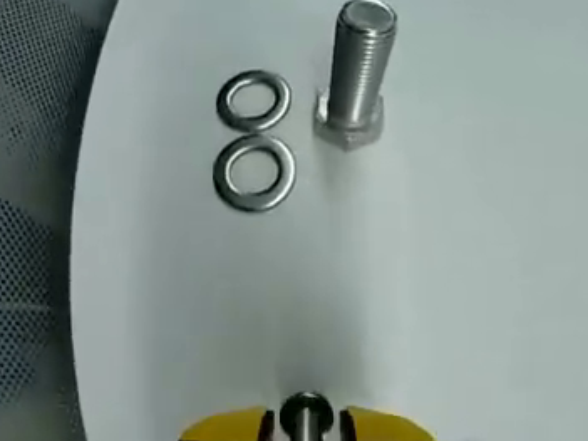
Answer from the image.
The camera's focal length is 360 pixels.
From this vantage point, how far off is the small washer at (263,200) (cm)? The camera is 15.1cm from the small washer at (263,200).
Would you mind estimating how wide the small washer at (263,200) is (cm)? 3.6cm
